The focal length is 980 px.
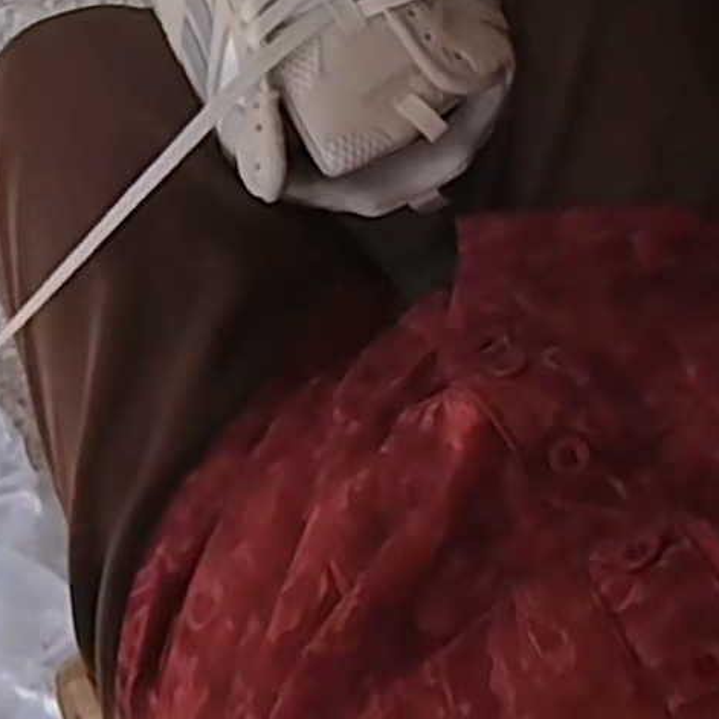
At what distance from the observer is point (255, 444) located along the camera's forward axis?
0.41 m

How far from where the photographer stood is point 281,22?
396 mm

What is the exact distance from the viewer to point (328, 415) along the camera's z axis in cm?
38.9

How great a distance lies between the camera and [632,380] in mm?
296

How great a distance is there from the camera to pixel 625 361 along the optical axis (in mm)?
297

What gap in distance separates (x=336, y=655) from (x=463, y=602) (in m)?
0.04

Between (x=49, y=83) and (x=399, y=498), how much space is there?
0.848ft

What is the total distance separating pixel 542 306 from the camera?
1.247ft

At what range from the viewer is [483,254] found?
0.42 metres

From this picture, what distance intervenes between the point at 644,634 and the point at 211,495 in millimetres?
219

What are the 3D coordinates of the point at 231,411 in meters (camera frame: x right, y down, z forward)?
(-0.051, 0.019, 0.418)

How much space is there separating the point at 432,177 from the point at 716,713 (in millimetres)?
278

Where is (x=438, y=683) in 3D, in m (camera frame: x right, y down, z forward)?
(0.020, 0.076, 0.251)

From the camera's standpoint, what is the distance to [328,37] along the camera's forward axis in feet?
1.30

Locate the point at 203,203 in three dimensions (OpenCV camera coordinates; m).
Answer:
(-0.066, -0.069, 0.428)

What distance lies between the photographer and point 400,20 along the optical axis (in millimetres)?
396
